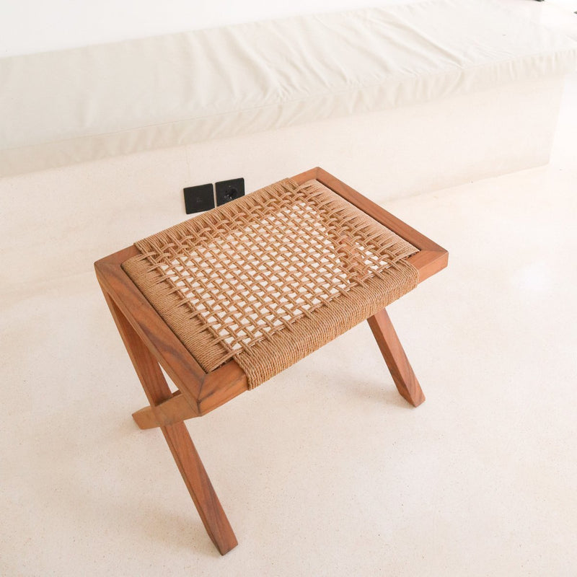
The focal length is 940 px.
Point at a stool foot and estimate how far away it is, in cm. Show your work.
Pixel: (177, 436)
Edges: (103, 289), (228, 549)
Size in pixels = √((228 - 103)² + (549 - 289)²) = 288 px
Physical size ≈ 41.0 cm
Distance = focal length × physical size / size in pixels = 940 × 41.0 / 288 = 133.8 cm
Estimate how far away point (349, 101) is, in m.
1.75
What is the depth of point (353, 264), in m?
1.32
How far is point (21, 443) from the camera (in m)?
1.49
